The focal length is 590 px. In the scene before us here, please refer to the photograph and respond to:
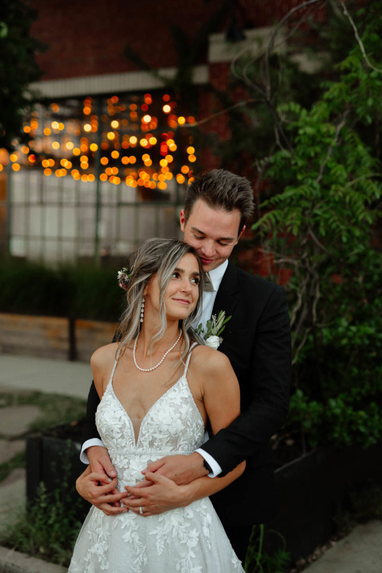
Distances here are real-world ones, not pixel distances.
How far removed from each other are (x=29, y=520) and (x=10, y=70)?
4.40 metres

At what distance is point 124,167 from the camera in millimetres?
11075

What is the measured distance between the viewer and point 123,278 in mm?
2246

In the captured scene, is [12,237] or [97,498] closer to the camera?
[97,498]

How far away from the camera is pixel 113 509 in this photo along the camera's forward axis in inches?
81.5

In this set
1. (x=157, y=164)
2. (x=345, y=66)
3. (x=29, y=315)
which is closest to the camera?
(x=345, y=66)

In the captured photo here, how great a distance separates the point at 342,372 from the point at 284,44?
4994 mm

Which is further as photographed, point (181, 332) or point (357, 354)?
point (357, 354)

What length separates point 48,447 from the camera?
3.69m

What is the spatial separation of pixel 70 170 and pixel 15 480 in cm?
824

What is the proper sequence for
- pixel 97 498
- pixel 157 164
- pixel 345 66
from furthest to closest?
pixel 157 164
pixel 345 66
pixel 97 498

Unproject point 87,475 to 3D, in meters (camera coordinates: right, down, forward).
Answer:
(-0.38, 0.69, 2.17)

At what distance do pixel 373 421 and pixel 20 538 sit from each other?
2.26m

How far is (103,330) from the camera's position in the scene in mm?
8440

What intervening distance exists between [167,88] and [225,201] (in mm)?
8181

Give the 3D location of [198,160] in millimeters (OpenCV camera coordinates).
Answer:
(93, -1617, 7594)

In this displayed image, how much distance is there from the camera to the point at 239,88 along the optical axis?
7959 mm

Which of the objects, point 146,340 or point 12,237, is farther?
point 12,237

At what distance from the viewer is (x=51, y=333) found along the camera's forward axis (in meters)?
8.93

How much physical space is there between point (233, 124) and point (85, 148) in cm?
522

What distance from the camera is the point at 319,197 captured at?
370 cm

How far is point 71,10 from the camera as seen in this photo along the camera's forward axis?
10.6 metres

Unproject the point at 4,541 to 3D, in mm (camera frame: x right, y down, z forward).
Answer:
(-1130, 1542, 3572)
